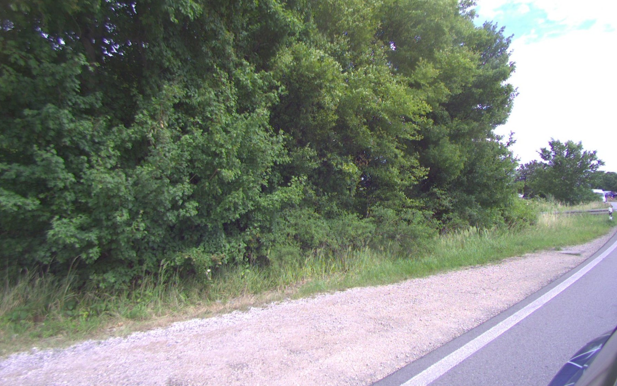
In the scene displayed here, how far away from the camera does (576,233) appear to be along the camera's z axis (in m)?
13.4

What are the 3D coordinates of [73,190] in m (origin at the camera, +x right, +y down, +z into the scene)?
(-3.47, -0.03, 5.00)

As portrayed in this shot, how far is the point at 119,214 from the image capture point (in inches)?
184

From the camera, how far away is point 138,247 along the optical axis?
19.3 ft

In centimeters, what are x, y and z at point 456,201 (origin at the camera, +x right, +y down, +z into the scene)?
(545, 31, 1265)

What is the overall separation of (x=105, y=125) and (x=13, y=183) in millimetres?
1603

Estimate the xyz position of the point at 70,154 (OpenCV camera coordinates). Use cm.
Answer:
(-339, -52, 482)

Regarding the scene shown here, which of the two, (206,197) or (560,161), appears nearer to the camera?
(206,197)

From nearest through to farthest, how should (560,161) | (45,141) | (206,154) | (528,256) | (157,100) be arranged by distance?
1. (45,141)
2. (157,100)
3. (206,154)
4. (528,256)
5. (560,161)

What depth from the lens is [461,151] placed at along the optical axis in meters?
11.3

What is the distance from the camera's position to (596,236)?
12.8 meters

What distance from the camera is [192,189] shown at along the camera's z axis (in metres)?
5.50

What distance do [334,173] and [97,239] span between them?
6.21 m

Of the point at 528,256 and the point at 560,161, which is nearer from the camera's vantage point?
the point at 528,256

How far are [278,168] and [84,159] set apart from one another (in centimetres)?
458

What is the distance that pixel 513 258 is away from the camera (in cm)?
892

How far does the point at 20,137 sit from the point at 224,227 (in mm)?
3709

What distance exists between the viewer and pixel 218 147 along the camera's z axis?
18.0 ft

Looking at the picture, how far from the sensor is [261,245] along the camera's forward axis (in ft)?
25.7

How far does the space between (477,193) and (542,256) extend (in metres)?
4.04

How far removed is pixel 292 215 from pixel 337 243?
4.65ft

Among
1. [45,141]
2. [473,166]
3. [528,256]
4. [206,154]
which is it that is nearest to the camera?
[45,141]

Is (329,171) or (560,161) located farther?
(560,161)
